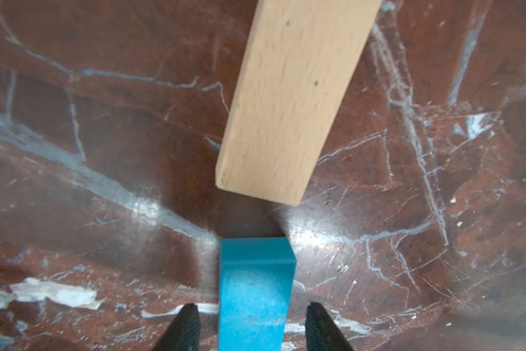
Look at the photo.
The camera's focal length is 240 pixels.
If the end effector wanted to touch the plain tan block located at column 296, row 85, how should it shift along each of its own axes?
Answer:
Shift 12 mm to the right, 81 mm up and 7 mm forward.
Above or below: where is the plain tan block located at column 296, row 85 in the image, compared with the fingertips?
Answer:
The plain tan block located at column 296, row 85 appears above the fingertips in the image.
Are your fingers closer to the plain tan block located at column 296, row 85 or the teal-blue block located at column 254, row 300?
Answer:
That's the teal-blue block.
